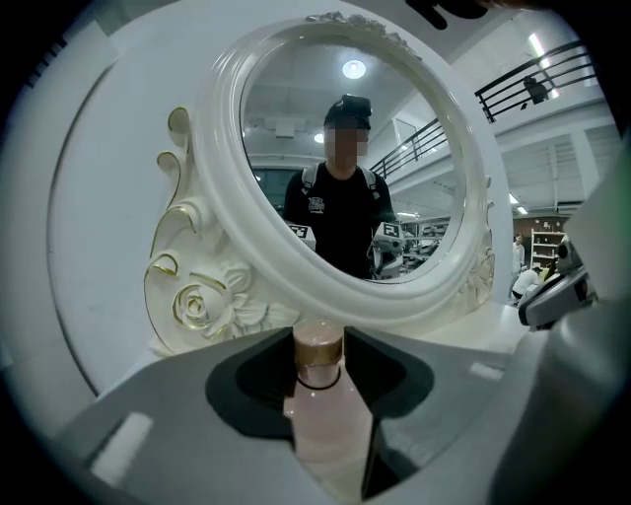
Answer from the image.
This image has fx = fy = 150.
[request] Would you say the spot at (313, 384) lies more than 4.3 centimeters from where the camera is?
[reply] Yes
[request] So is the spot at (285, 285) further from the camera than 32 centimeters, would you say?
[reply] No
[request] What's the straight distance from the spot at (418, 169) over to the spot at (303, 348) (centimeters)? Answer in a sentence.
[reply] The Euclidean distance from the spot at (418, 169) to the spot at (303, 348) measures 392.6 centimeters.
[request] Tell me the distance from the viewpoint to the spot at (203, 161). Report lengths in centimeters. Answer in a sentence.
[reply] Judging by eye, the spot at (203, 161) is 10.8 centimeters from the camera.
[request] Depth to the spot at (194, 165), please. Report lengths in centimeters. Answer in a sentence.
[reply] The z-distance from the camera to the spot at (194, 165) is 10.9 centimeters.
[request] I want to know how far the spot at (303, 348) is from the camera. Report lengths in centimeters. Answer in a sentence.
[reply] The z-distance from the camera to the spot at (303, 348) is 7.9 centimeters.
